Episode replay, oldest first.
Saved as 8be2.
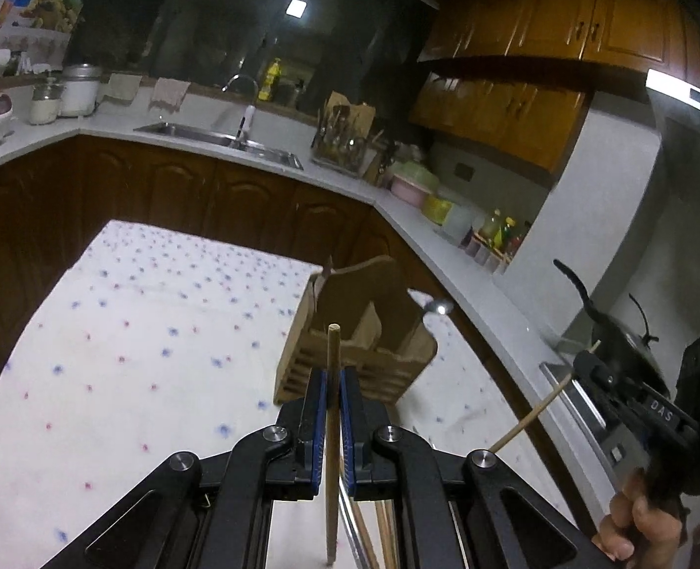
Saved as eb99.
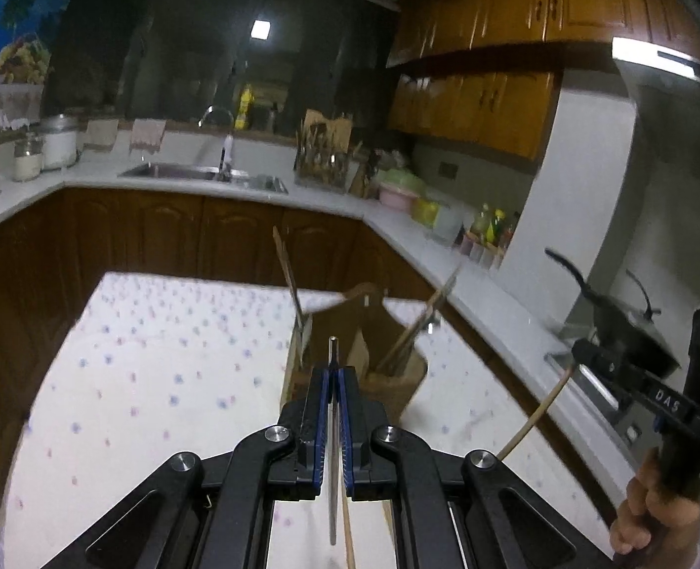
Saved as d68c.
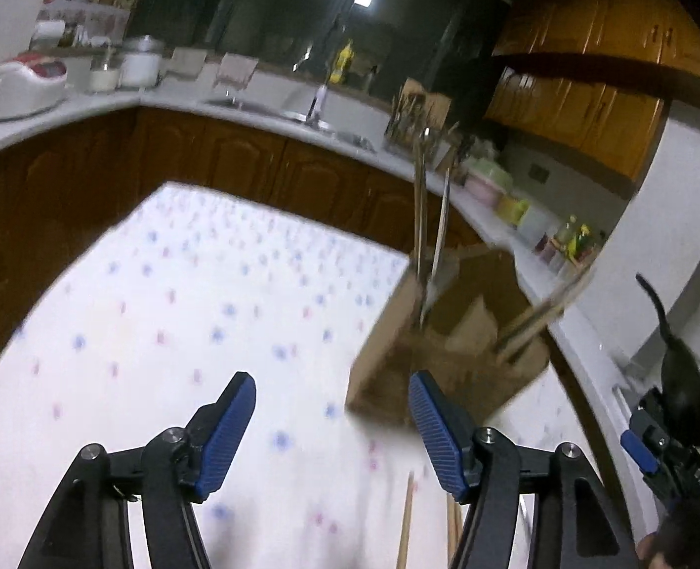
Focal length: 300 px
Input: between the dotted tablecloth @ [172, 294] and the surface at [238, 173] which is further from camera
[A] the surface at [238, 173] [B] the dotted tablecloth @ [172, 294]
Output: A
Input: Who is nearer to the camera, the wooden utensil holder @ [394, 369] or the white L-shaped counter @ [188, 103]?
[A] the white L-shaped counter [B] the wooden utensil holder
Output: B
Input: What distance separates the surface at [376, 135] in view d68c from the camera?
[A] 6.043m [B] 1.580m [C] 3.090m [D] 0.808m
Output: B
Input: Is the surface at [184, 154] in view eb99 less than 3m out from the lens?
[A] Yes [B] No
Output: A
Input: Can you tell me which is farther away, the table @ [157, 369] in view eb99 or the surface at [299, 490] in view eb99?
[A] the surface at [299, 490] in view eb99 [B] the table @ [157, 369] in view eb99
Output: B
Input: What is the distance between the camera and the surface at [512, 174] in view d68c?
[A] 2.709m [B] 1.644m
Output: B
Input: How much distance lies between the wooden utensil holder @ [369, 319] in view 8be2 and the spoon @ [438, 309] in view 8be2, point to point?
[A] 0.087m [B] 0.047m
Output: A
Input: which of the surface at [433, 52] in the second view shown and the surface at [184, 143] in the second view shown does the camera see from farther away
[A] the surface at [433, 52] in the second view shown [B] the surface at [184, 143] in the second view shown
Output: B
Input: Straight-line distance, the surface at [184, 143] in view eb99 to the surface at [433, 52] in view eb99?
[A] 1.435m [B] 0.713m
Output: A
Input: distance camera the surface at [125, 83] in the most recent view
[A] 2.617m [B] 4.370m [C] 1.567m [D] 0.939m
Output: D
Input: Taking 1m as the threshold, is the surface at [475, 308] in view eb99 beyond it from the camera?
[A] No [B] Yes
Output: A
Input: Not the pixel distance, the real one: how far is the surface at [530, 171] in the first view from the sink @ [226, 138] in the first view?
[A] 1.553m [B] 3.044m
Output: A
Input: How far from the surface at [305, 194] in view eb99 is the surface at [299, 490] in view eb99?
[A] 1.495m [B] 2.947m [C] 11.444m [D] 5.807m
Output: A
